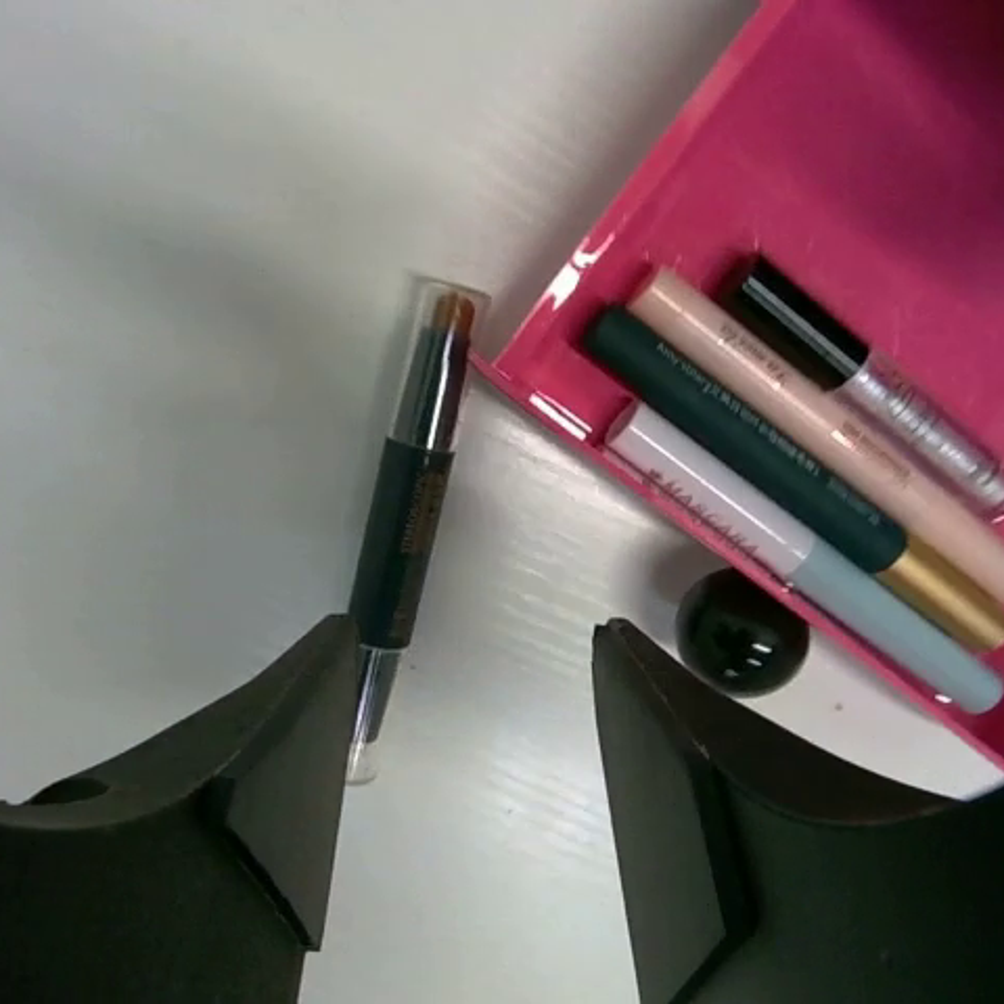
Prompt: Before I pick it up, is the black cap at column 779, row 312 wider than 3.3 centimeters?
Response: No

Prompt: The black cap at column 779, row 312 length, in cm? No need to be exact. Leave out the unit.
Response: 3

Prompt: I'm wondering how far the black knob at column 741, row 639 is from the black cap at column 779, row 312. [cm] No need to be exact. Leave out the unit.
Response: 7

